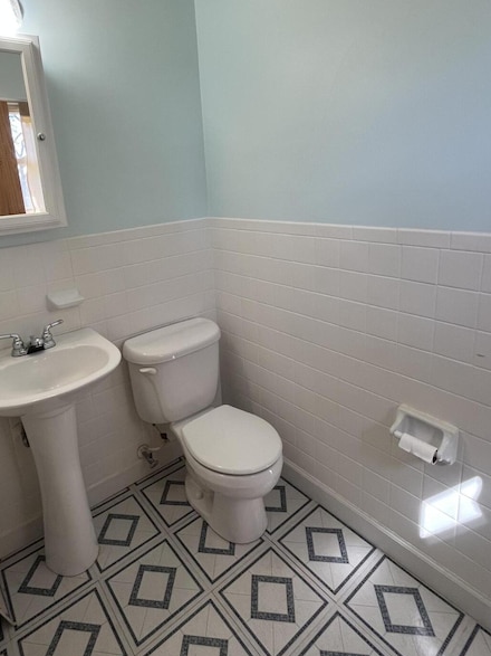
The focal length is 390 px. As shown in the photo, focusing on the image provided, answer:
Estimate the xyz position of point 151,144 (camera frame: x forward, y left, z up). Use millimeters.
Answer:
(1519, 407, 792)

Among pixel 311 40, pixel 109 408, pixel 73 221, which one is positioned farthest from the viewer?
pixel 109 408

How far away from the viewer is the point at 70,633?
4.48ft

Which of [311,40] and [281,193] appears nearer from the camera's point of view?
[311,40]

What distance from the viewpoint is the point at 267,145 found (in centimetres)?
145

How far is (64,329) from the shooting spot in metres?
1.49

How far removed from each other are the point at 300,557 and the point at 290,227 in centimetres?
124

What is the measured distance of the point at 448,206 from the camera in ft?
3.55

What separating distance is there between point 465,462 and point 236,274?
107cm

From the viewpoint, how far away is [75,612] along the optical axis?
4.67 feet

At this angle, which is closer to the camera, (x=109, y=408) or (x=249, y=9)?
(x=249, y=9)

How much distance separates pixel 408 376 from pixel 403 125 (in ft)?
2.51

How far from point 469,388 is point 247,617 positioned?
3.33ft

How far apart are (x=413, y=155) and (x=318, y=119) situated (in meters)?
0.36

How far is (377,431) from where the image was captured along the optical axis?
1.48 meters

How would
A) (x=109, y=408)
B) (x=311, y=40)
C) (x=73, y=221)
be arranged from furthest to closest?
(x=109, y=408) > (x=73, y=221) > (x=311, y=40)

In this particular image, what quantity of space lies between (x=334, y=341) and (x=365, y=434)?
0.35 meters

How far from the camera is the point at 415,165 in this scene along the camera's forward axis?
1.10m

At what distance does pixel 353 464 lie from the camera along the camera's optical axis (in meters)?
1.62

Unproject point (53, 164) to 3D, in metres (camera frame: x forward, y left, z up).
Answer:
(1.24, 0.69, 0.59)

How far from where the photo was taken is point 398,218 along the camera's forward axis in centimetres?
119

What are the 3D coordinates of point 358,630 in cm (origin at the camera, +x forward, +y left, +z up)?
(140, -33, -91)

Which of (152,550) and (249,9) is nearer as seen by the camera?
(249,9)
